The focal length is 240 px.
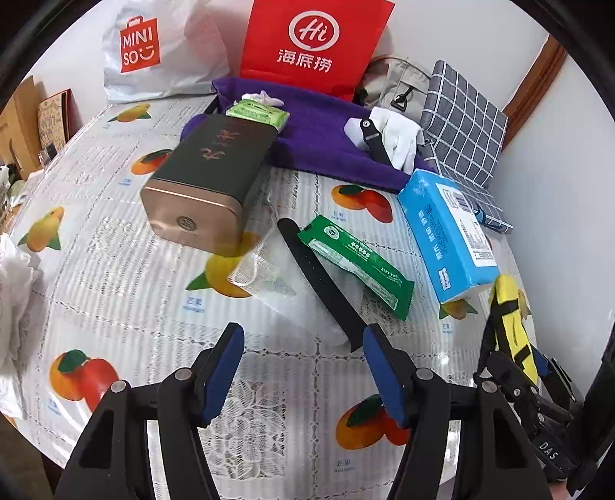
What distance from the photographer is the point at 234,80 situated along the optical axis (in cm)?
30.1

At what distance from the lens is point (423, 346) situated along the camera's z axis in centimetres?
20.2

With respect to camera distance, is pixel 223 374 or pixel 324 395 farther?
pixel 324 395

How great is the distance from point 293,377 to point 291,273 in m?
0.086

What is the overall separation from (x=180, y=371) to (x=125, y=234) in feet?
0.560

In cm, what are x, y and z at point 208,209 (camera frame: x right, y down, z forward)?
(-6.3, -3.8, 14.4)

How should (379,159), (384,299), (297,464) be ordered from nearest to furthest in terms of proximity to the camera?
(297,464), (384,299), (379,159)

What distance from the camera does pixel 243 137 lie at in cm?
17.8

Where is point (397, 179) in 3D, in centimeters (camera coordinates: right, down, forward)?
(12.2, -11.4, 27.5)

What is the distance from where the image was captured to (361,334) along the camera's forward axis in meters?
0.181

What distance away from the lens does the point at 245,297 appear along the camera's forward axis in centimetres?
17.9

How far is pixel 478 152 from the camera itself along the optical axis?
375mm

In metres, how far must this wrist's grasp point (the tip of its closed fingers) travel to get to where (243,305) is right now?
0.065

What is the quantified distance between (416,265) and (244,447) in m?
0.249

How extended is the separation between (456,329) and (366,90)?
0.450 m

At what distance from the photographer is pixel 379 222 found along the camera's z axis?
0.267 metres

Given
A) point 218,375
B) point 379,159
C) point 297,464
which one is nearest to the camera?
point 218,375

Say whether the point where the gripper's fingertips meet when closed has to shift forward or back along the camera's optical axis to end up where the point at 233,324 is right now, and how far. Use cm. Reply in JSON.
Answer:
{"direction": "back", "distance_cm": 2.1}

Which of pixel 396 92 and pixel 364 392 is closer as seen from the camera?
pixel 364 392

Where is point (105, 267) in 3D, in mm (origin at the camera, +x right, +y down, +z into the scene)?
(-172, 0, 151)

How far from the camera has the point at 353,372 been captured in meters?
0.174

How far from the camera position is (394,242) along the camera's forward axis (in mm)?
259

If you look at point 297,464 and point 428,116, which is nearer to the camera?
point 297,464

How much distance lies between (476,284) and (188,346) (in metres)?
0.263

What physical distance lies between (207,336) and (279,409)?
0.243ft

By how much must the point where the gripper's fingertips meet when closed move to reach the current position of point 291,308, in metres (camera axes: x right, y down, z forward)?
(-0.010, -0.002, 0.056)

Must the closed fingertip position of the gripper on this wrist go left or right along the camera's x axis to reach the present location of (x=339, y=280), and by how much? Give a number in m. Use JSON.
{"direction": "right", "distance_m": 0.033}
